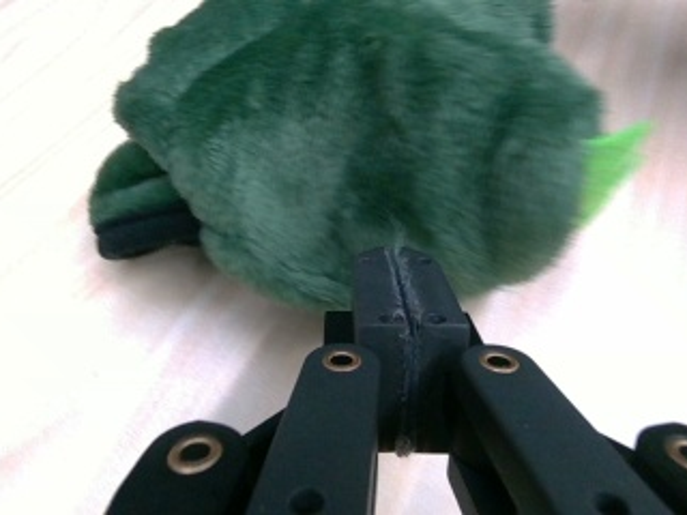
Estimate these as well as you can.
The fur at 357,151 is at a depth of 11.3 cm.
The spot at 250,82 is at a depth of 11.7 cm.
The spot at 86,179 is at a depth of 17.5 cm.
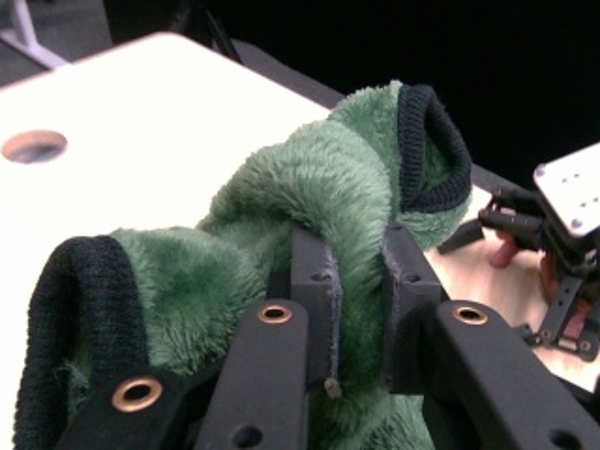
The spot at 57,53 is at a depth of 159.3 cm.
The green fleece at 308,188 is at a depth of 9.9 cm.
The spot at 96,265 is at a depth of 8.8 cm.
